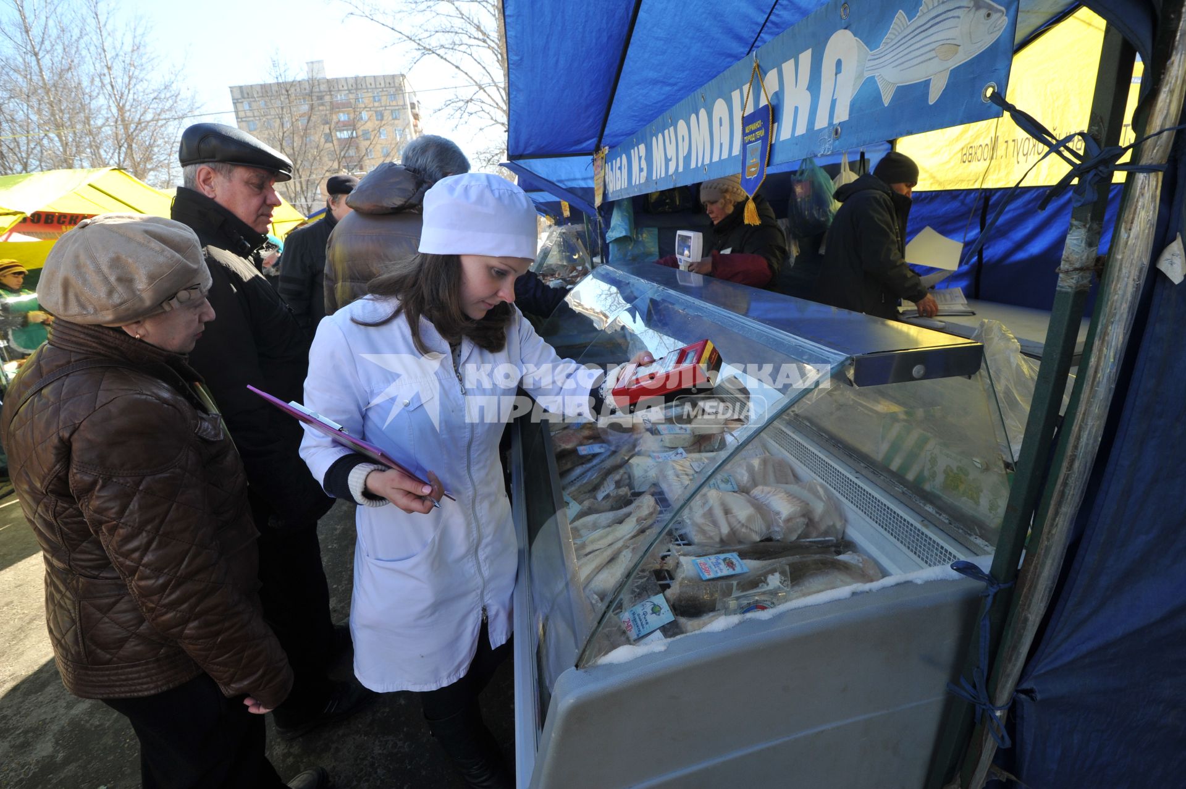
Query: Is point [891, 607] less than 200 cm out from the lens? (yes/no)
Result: Yes.
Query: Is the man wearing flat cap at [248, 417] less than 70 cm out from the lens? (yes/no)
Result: No.
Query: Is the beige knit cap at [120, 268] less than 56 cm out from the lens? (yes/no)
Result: No.
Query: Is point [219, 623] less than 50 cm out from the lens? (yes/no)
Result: No.
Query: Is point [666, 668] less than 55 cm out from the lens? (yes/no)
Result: No.
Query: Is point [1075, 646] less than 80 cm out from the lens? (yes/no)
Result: No.
